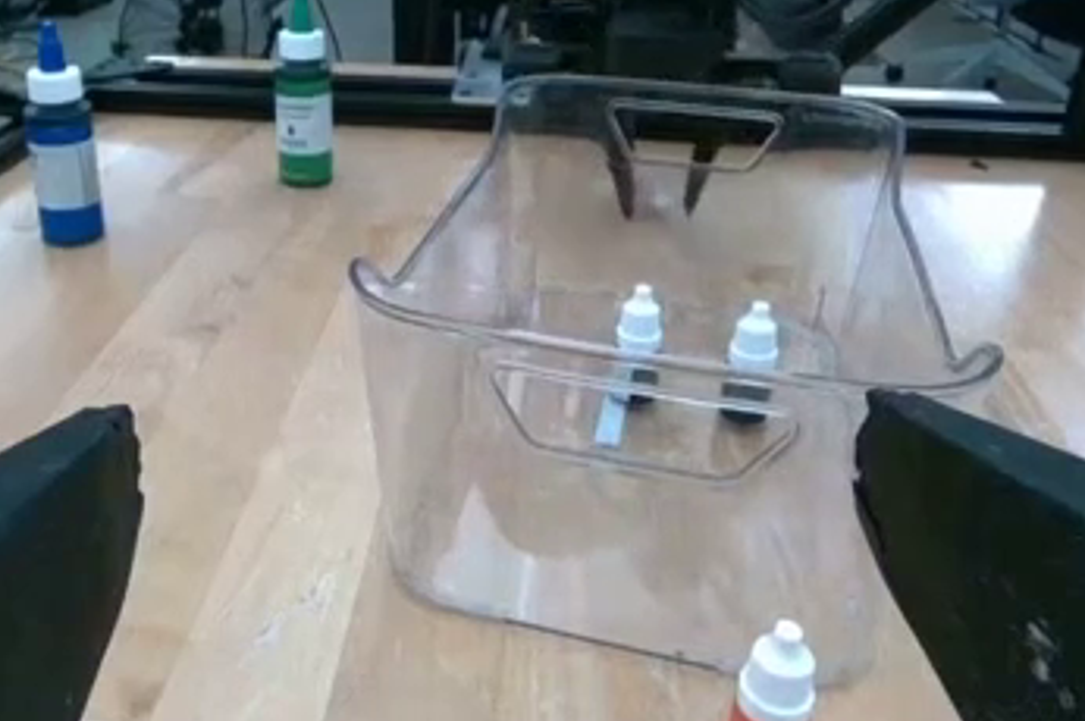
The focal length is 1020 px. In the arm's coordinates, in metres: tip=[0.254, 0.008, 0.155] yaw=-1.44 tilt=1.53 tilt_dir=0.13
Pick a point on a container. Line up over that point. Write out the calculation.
Container: at (650, 547)
Spot straight below the gripper: below the picture
Offset right in the picture ≈ 0.061 m
Offset up in the picture ≈ 0.134 m
Picture right, in the arm's axes = (cos(yaw), sin(yaw)) = (cos(-1.44), sin(-1.44)) = (0.130, -0.991)
Picture up, in the arm's axes = (-sin(yaw), cos(yaw)) = (0.991, 0.130)
Move = offset right × picture right + offset up × picture up = 0.061 × (0.130, -0.991) + 0.134 × (0.991, 0.130) = (0.141, -0.043) m
New position = tip + move = (0.254, 0.008) + (0.141, -0.043) = (0.395, -0.035) m
Length of the move = √(0.141² + (-0.043)²) = 0.147 m
Lined up before moving (within 0.02 m)? 0.147 ≥ 0.02, so no
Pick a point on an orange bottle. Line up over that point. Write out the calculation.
Orange bottle: at (776, 678)
Spot straight below the gripper: below the picture
Offset right in the picture ≈ 0.079 m
Offset up in the picture ≈ 0.083 m
Picture right, in the arm's axes = (cos(yaw), sin(yaw)) = (cos(-1.44), sin(-1.44)) = (0.130, -0.991)
Picture up, in the arm's axes = (-sin(yaw), cos(yaw)) = (0.991, 0.130)
Move = offset right × picture right + offset up × picture up = 0.079 × (0.130, -0.991) + 0.083 × (0.991, 0.130) = (0.093, -0.067) m
New position = tip + move = (0.254, 0.008) + (0.093, -0.067) = (0.347, -0.059) m
Length of the move = √(0.093² + (-0.067)²) = 0.115 m
Lined up before moving (within 0.02 m)? 0.115 ≥ 0.02, so no
